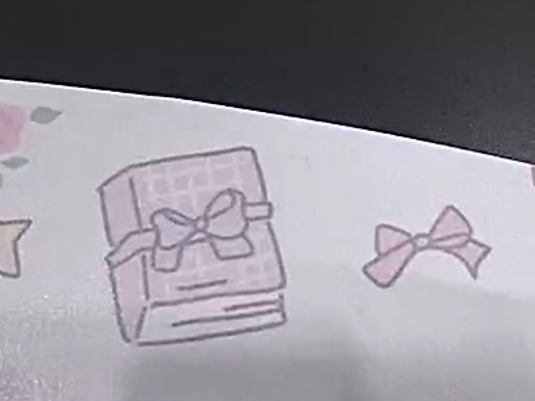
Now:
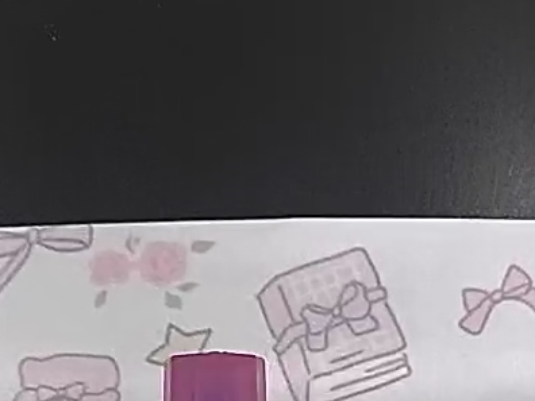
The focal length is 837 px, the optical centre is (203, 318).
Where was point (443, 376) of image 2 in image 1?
[329, 334]
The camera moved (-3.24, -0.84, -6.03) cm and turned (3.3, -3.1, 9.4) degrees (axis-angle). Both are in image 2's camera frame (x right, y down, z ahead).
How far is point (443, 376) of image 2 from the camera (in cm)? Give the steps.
Match in image 1: (329, 334)
Lens distortion: too large to triangulate
Depth ≈ 23.4 cm
